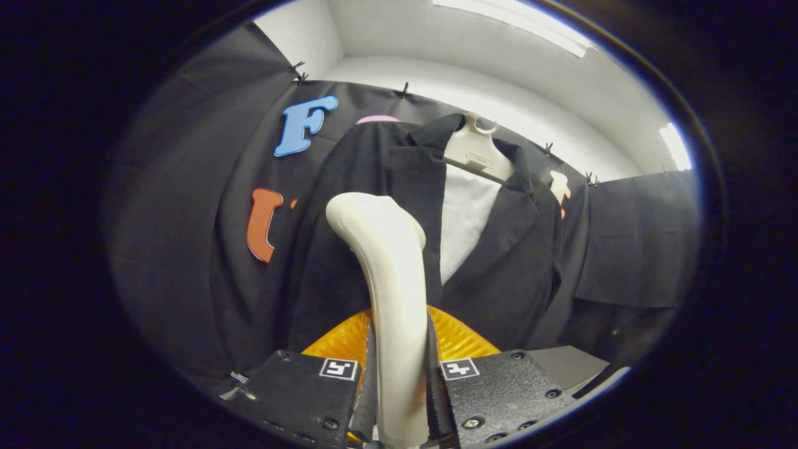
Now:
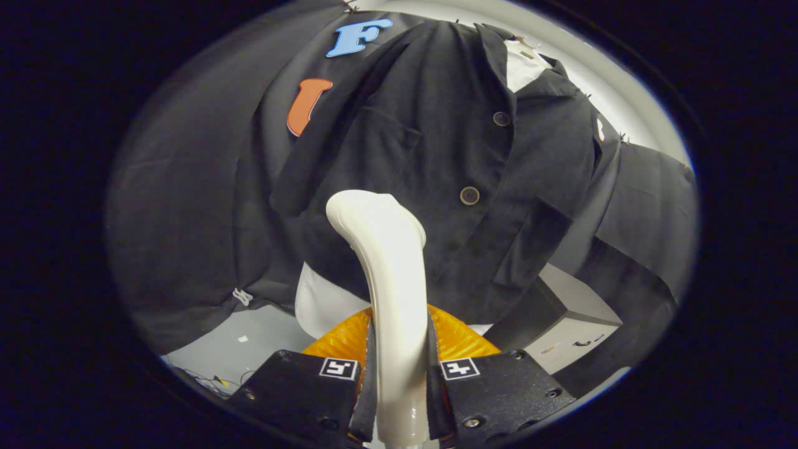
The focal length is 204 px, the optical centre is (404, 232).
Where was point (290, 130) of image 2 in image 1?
[253, 252]
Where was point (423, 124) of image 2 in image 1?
hidden
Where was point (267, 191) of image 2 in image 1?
[242, 305]
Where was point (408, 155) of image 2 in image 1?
hidden
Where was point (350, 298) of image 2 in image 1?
hidden
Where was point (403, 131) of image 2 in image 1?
hidden
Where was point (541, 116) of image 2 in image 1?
[483, 293]
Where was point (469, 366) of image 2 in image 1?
on the gripper
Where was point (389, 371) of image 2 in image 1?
moved
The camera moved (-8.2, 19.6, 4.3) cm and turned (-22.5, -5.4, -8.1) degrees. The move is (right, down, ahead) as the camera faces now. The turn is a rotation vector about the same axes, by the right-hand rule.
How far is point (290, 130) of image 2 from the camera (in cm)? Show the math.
Same point in image 1: (253, 252)
Lens distortion: too large to triangulate
Depth by eye ≈ 61.3 cm
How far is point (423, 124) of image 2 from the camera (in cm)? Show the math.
Same point in image 1: hidden, so can't triangulate
Depth by eye ≈ 19.8 cm
